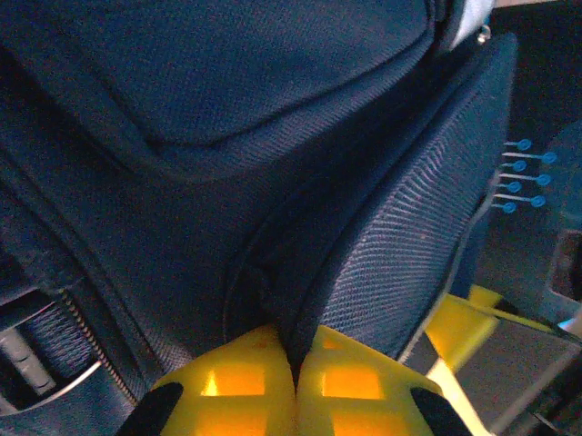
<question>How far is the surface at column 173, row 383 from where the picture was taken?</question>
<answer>2.5 inches.</answer>
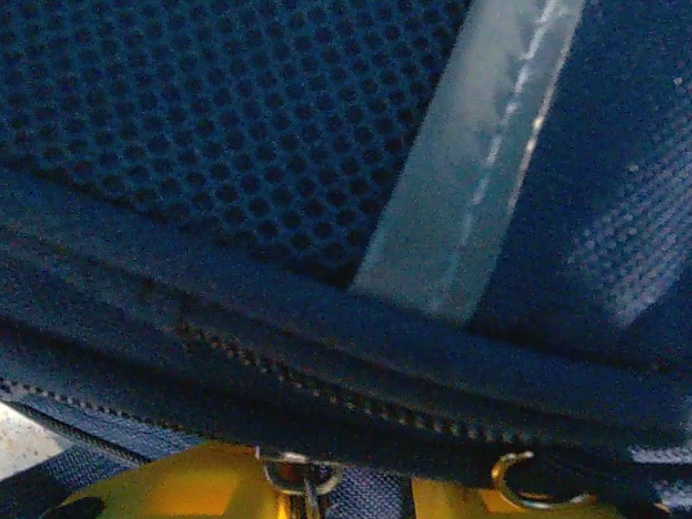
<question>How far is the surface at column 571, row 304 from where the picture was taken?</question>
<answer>2.4 inches.</answer>
